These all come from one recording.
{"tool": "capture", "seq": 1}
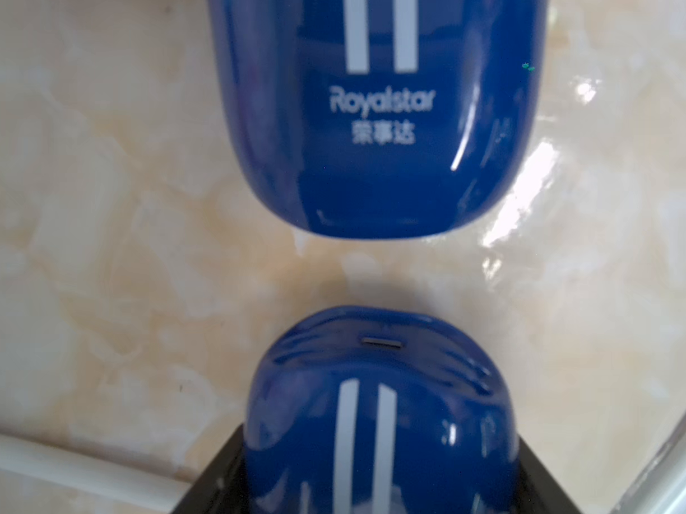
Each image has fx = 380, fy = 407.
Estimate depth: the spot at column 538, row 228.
about 88 millimeters
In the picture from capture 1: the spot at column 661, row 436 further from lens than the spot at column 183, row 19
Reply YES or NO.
YES
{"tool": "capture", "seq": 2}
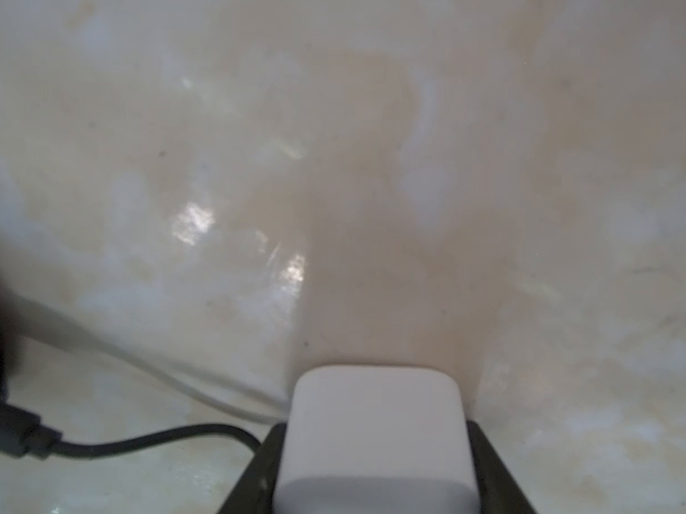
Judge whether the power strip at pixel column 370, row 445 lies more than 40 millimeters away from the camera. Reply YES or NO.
YES
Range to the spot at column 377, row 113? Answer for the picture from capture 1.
about 55 millimeters
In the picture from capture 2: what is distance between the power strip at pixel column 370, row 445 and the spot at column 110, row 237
about 66 millimeters
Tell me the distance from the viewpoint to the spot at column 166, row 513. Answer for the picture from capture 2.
about 137 millimeters
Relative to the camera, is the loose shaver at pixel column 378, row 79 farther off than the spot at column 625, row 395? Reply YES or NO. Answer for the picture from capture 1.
NO
